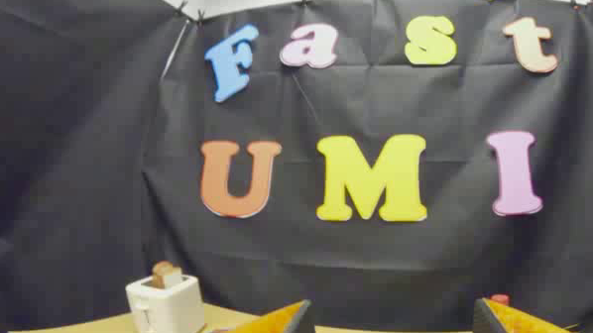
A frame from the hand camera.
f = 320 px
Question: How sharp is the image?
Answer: Somewhat soft and slightly blurry.

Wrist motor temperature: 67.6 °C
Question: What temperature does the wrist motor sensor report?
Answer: The wrist motor temperature is 67.6 °C.

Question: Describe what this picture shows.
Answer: A white toaster with bread sticking out sits on a table in front of a black cloth backdrop with colorful letters on it, and the gripper's fingers show at the bottom edge.

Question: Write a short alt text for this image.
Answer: Gripper's view of a toaster on a table before a black backdrop with colorful letters.

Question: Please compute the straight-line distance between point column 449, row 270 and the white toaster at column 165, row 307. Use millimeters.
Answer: About 816 millimetres

